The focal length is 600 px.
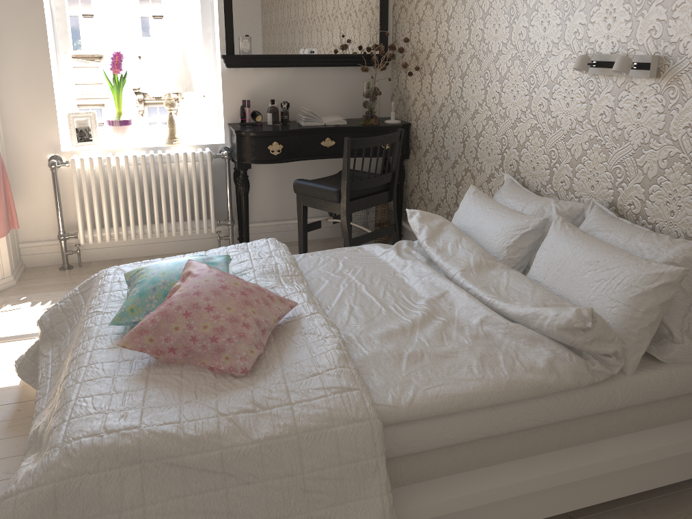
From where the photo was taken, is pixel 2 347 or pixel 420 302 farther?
pixel 2 347

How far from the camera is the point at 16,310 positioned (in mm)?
3094

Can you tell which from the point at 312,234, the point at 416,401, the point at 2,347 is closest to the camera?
the point at 416,401

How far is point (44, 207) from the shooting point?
3583 millimetres

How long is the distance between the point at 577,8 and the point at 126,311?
189cm

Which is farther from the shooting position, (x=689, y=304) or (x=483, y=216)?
(x=483, y=216)

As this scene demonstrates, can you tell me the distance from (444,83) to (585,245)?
1658 mm

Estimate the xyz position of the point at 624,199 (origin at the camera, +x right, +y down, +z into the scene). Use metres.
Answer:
(0.97, -0.21, 2.08)

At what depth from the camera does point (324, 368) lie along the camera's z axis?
1.49 m

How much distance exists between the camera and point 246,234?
3.68m

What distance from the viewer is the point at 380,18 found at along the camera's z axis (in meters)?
3.79

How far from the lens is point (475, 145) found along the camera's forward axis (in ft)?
9.86

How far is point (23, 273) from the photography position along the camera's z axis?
11.7 feet

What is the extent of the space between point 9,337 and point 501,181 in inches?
94.1

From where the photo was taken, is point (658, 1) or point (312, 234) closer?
point (658, 1)

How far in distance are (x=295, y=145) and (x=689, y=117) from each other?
220 cm

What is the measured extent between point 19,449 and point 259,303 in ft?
3.50

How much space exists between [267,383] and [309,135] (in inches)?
90.7

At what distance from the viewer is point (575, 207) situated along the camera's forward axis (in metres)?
2.22

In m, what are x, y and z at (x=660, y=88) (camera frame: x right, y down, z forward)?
(1.00, -0.54, 1.86)

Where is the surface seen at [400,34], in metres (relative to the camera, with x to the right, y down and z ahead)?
(0.35, -1.43, 3.73)

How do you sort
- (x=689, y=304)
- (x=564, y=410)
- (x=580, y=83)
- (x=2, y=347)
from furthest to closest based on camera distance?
1. (x=2, y=347)
2. (x=580, y=83)
3. (x=689, y=304)
4. (x=564, y=410)

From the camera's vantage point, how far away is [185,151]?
360 centimetres
